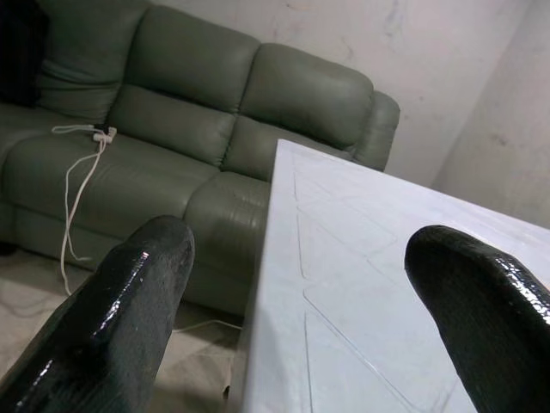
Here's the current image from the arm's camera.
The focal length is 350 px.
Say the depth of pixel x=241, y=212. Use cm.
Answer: 99
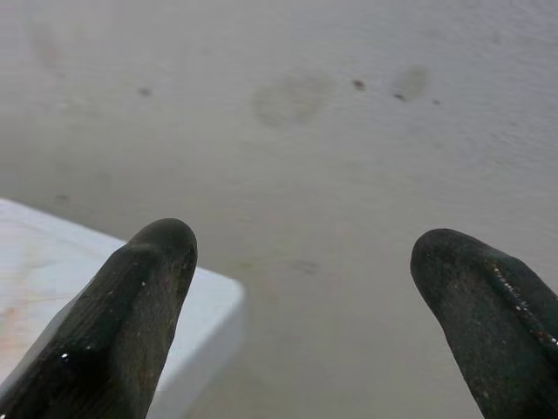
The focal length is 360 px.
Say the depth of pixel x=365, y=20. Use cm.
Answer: 26
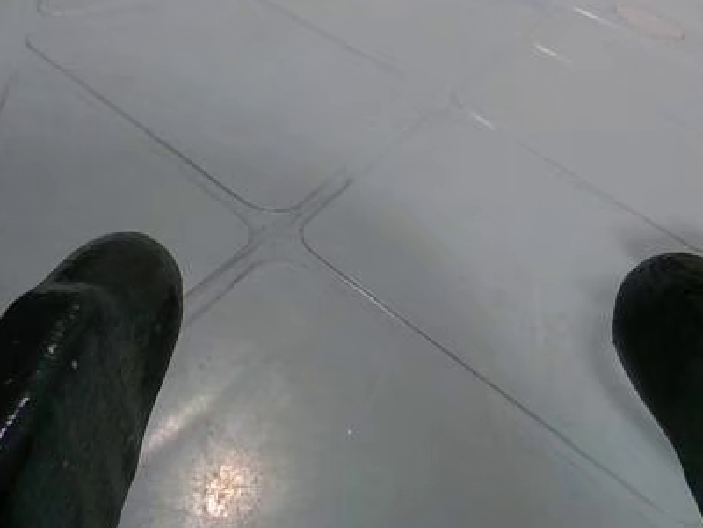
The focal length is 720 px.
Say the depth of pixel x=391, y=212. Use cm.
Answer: 19
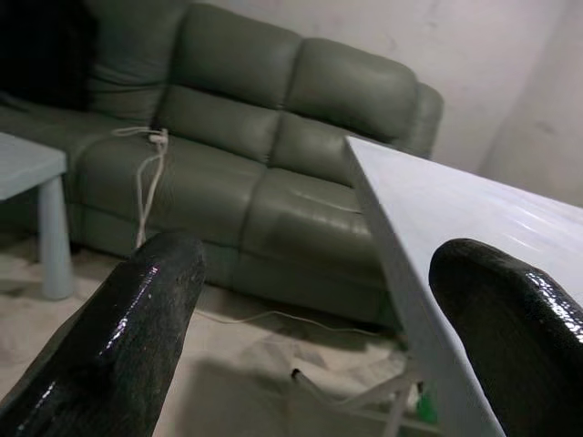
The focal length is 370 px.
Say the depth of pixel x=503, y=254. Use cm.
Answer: 8
